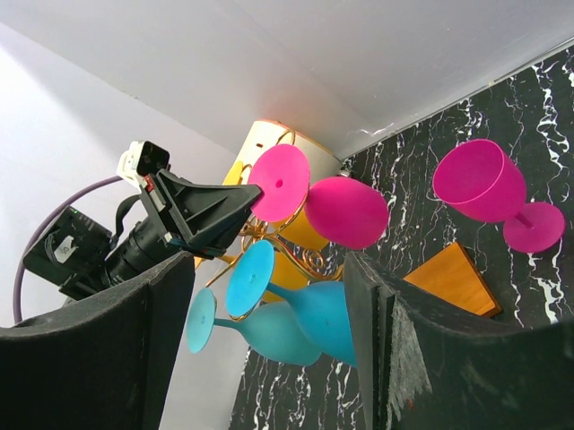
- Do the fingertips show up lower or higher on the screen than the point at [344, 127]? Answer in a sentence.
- In the photo, the fingertips appear lower than the point at [344, 127].
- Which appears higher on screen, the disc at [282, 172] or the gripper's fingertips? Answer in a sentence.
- In the photo, the disc at [282, 172] appears higher than the gripper's fingertips.
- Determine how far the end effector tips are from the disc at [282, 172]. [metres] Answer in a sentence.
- The disc at [282, 172] is 0.188 metres away.
